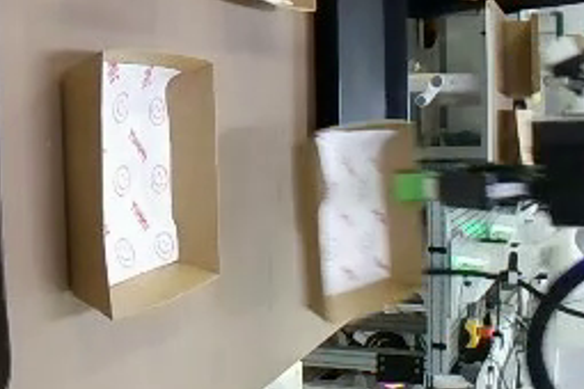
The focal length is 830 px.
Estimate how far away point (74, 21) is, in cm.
43.9
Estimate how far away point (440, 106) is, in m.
2.473
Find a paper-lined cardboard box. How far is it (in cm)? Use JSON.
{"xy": [92, 200], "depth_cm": 43.2}
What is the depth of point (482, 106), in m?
2.409
